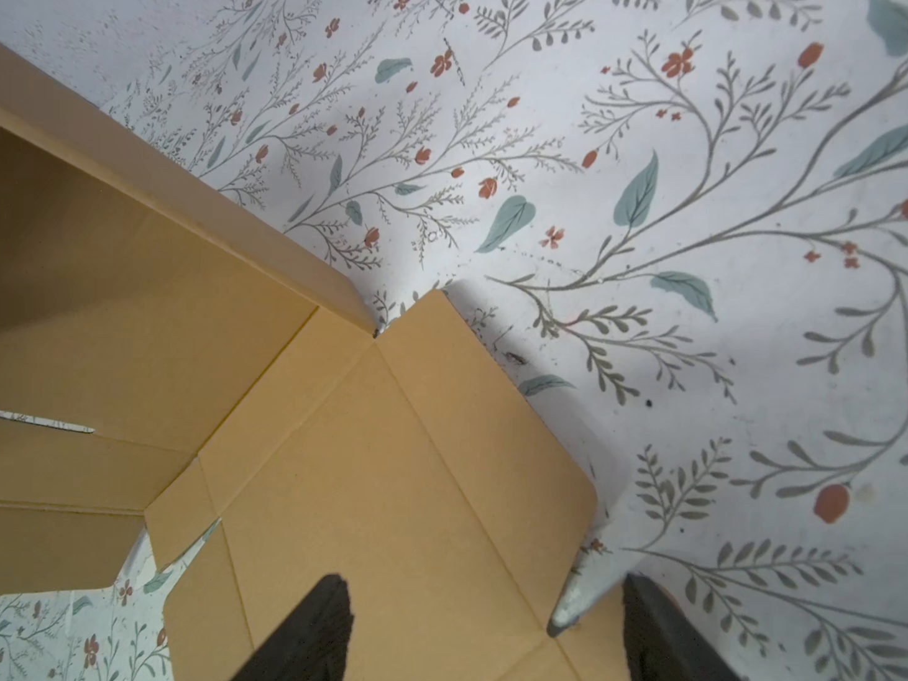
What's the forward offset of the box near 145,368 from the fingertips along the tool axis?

The box near 145,368: 12.7 cm.

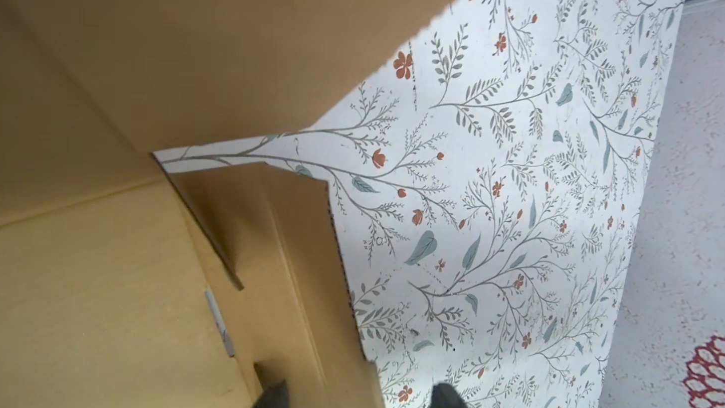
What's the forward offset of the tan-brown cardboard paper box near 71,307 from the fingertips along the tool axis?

The tan-brown cardboard paper box near 71,307: 4.7 cm.

